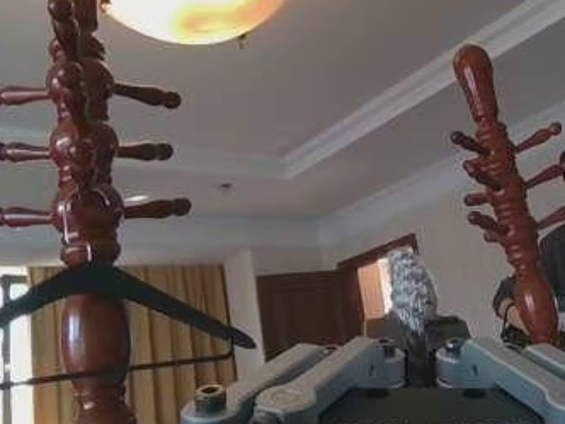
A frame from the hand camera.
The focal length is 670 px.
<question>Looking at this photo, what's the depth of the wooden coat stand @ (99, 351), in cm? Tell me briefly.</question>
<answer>Measured from the camera, the wooden coat stand @ (99, 351) is 84.2 centimetres away.</answer>
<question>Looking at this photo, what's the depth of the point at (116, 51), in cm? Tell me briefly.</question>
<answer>Measured from the camera, the point at (116, 51) is 301.3 centimetres away.</answer>
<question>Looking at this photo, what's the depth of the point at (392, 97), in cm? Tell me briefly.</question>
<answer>Measured from the camera, the point at (392, 97) is 372.3 centimetres away.</answer>
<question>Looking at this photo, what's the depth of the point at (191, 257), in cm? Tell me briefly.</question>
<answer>Measured from the camera, the point at (191, 257) is 549.4 centimetres away.</answer>
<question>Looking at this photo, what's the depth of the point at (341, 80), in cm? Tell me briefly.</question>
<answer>Measured from the camera, the point at (341, 80) is 353.2 centimetres away.</answer>
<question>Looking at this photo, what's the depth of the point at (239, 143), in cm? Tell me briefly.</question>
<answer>Measured from the camera, the point at (239, 143) is 422.7 centimetres away.</answer>
